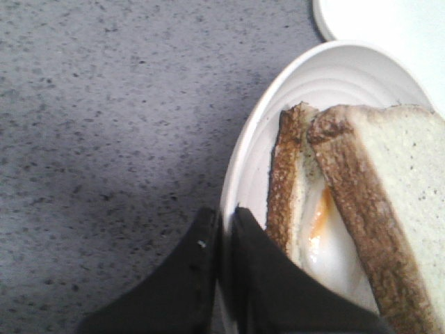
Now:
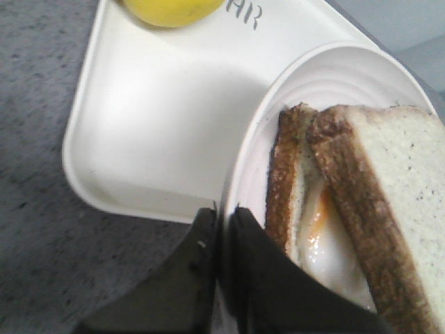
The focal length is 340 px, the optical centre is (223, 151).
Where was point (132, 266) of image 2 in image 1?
hidden
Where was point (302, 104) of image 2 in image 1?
moved
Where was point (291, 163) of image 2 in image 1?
moved
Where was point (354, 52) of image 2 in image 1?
moved
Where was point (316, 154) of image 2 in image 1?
moved
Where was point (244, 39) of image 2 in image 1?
out of view
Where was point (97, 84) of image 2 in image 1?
out of view
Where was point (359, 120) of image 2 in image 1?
moved
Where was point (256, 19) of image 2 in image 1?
out of view
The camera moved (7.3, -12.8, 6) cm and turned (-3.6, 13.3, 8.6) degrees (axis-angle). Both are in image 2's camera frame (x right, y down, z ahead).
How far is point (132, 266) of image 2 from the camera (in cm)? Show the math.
In image 1: hidden, so can't triangulate
Depth by eye ≈ 19.7 cm
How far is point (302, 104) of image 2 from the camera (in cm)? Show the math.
In image 1: it moved, so can't triangulate
Depth by eye ≈ 17.5 cm
